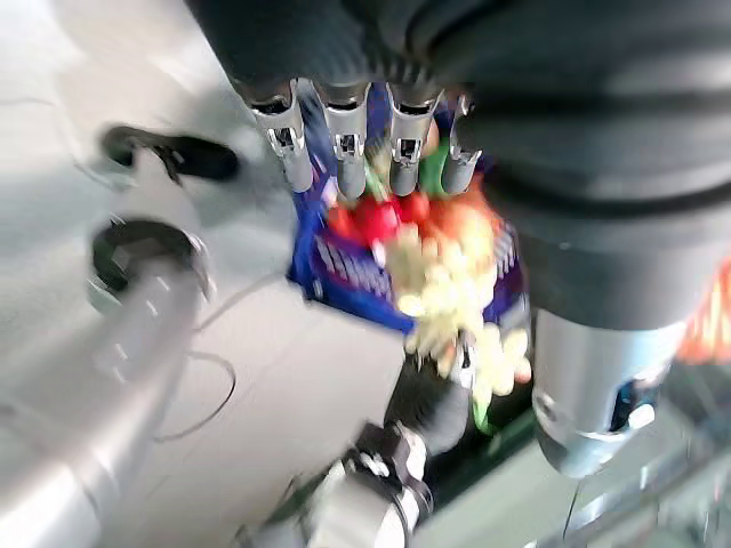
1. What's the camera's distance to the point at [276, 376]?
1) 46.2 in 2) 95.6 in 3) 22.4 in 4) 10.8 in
1
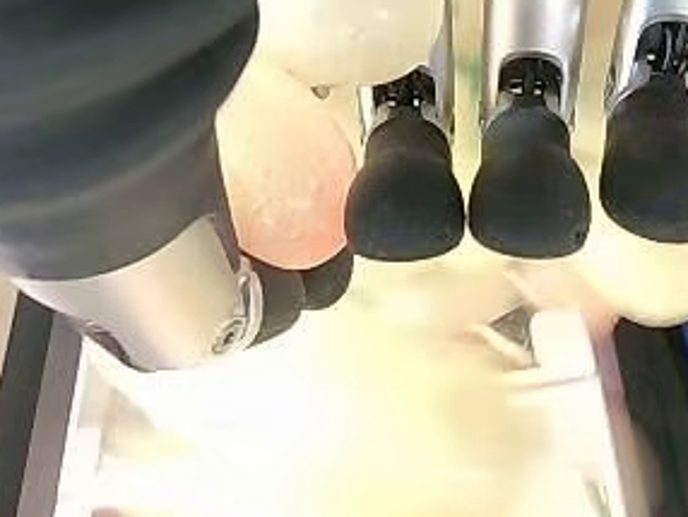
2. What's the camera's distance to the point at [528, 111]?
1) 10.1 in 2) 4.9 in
2
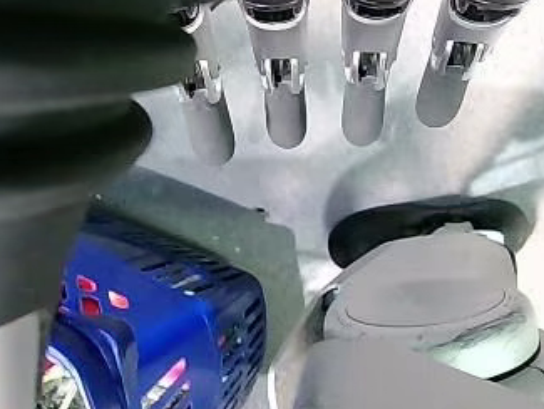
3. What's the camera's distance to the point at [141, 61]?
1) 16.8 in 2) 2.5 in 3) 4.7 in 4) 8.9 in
2
